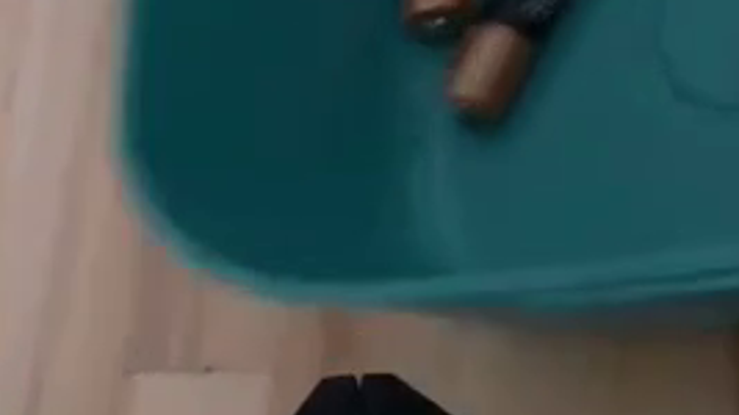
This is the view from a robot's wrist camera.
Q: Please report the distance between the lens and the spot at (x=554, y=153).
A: Estimated at 6.9 inches.
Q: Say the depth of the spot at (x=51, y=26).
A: Looks like 10.7 inches.
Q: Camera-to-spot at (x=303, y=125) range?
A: Approximately 6.6 inches.
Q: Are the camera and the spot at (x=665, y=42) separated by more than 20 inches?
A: no
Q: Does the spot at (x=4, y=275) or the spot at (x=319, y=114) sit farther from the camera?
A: The spot at (x=4, y=275) is deeper.
